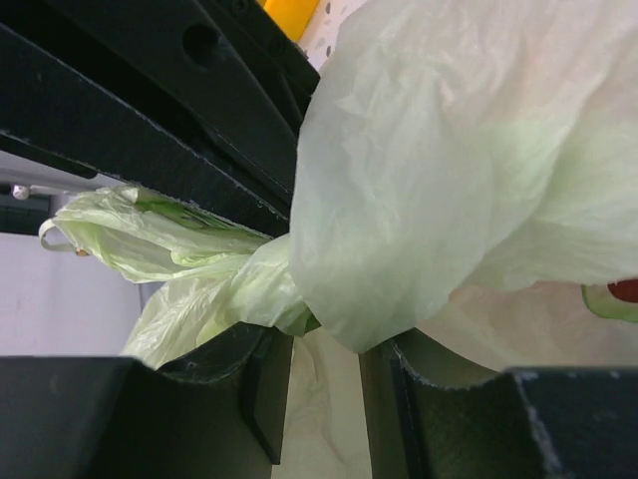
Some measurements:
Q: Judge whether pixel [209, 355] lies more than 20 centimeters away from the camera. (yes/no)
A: No
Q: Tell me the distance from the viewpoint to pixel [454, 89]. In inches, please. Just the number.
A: 4.0
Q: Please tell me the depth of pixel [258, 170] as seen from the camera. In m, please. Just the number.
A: 0.091
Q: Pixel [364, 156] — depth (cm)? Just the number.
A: 10.0
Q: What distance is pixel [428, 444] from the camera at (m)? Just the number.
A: 0.058
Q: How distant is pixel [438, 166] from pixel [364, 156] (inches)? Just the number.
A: 0.7
